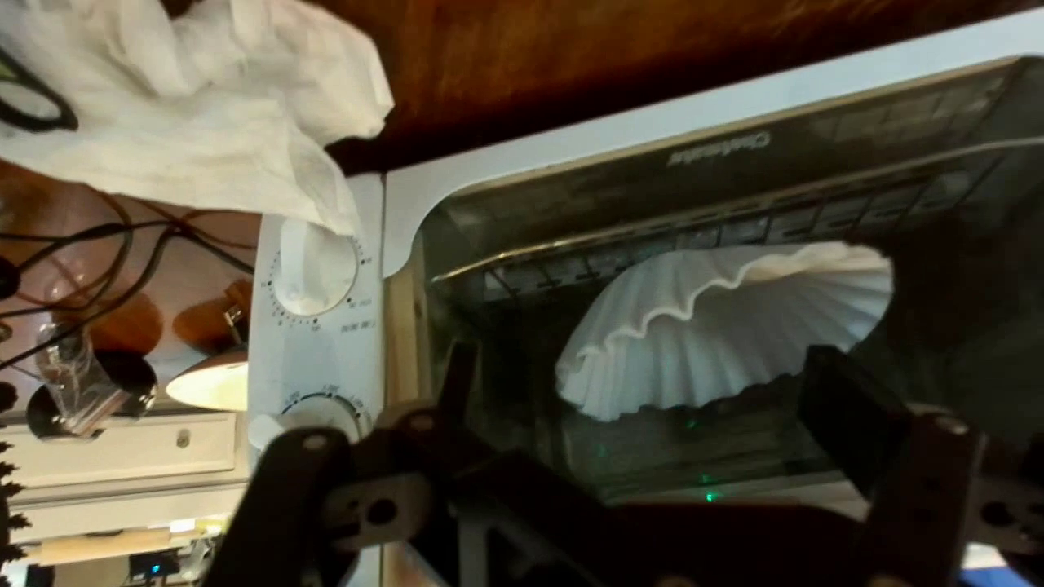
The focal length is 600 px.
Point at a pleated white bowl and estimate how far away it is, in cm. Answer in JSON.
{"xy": [665, 308], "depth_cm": 23.5}
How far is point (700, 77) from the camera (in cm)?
26.5
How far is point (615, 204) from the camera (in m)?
0.300
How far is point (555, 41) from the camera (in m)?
0.235
